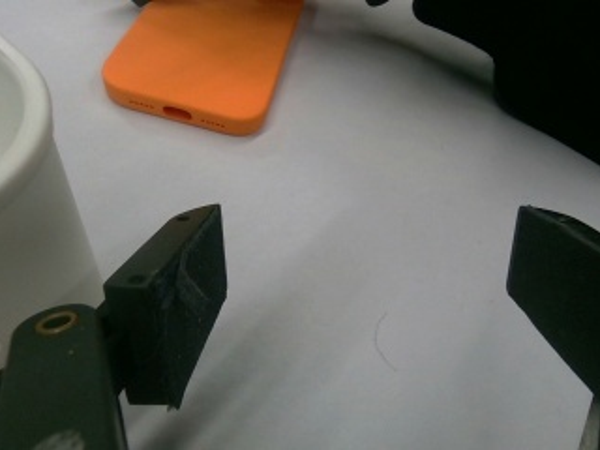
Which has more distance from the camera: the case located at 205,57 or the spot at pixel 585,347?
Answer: The case located at 205,57
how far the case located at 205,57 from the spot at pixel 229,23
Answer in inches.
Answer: 1.2 in
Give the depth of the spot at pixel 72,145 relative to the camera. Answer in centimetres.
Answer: 17.1 cm
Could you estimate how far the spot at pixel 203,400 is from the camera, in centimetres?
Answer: 12.9 cm
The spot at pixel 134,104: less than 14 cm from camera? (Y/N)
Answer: N
